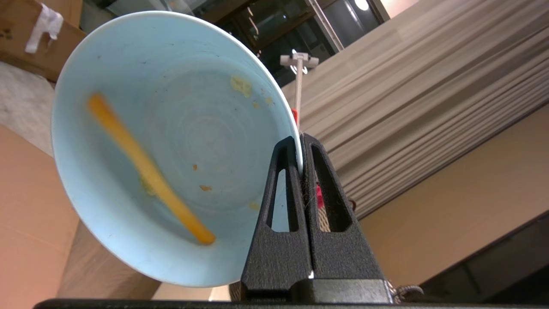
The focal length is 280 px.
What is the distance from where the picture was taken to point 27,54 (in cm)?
112.4

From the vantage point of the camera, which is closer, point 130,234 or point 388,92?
point 130,234

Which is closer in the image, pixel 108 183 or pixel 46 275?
pixel 108 183

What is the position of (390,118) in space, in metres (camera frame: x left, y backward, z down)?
(-0.678, -1.639, -0.225)

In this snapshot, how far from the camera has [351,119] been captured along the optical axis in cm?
164.1

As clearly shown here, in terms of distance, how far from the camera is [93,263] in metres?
1.06

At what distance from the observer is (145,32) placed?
0.12m

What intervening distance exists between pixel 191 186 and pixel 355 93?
1.57 m

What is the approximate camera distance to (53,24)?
111.4 centimetres

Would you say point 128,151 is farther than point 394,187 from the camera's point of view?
No

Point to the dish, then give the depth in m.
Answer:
[171, 146], 0.181 m

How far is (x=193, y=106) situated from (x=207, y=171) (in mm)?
44

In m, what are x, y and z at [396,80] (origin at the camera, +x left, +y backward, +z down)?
(-0.696, -1.601, -0.439)

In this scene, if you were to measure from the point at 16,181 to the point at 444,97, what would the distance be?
200.0 centimetres

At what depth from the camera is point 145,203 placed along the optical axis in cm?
17.3

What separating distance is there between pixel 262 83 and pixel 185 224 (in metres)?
0.10

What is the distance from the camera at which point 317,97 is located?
1.63 m

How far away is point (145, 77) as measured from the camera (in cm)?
15.3
